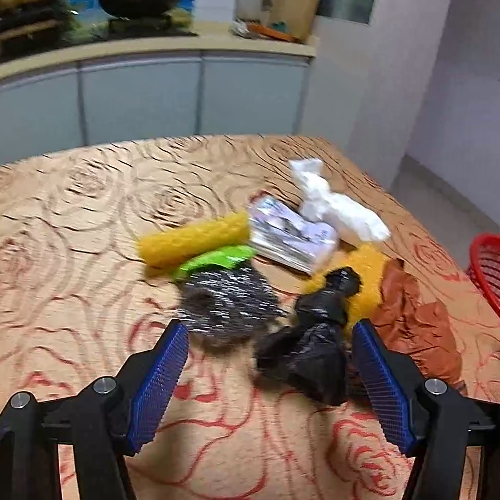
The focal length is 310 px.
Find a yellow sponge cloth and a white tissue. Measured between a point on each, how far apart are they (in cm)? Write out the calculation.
Yellow sponge cloth: at (163, 249), depth ≈ 18.8 cm
White tissue: at (338, 211), depth ≈ 24.7 cm
Difference in the image plane ≈ 12.8 cm
Depth difference = 24.7 − 18.8 = 5.9 cm
Distance = √(difference in the image plane² + depth difference²) = √(12.8² + 5.9²) = 14.1 cm
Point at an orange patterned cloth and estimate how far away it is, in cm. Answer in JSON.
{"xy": [13, 280], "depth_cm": 18.2}
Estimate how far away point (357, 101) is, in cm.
81.7
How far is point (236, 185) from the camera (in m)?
0.321
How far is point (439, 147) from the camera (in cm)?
194.6
